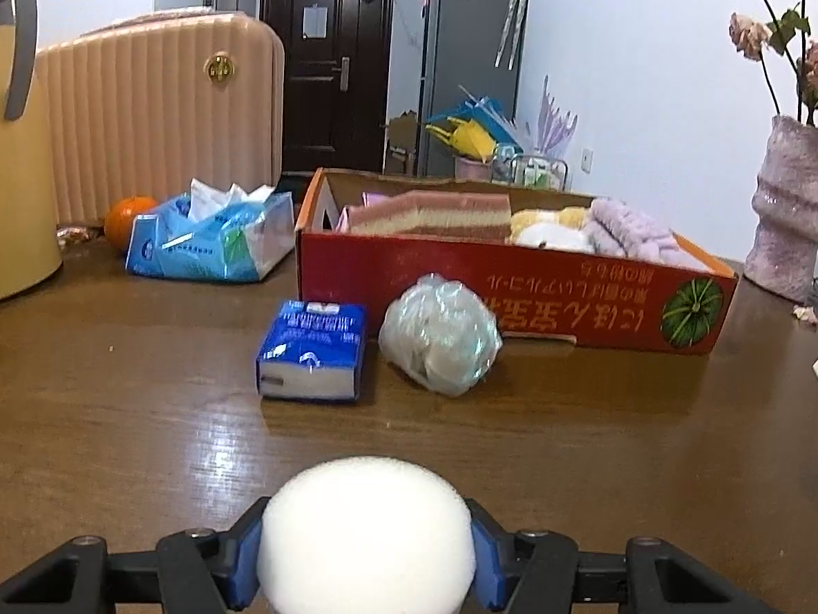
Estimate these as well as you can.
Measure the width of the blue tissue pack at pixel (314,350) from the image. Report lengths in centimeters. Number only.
5.5
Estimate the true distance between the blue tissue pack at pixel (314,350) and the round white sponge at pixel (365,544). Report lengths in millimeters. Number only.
169
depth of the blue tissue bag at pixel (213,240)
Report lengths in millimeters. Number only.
399
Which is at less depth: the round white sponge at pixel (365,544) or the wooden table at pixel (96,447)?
round white sponge
